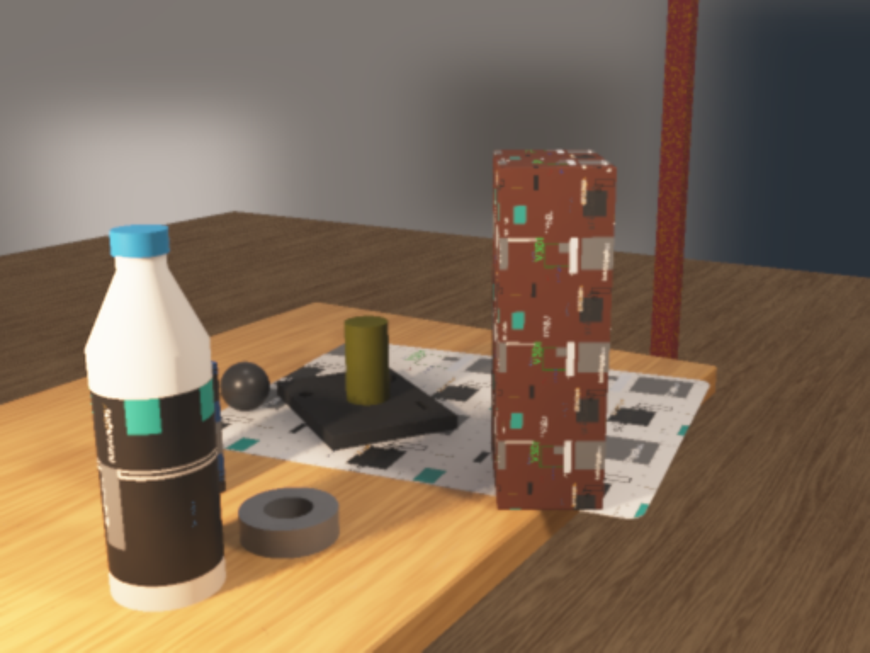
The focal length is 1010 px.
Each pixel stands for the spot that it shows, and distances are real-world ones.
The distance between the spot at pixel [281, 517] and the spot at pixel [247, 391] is 0.206 m.
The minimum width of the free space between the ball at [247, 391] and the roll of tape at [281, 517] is 0.189 m.
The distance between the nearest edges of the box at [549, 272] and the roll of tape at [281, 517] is 0.107 m.
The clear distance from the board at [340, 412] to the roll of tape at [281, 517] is 0.107 m.
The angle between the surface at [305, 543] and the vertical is 0 deg.
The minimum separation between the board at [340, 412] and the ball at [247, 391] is 0.015 m.
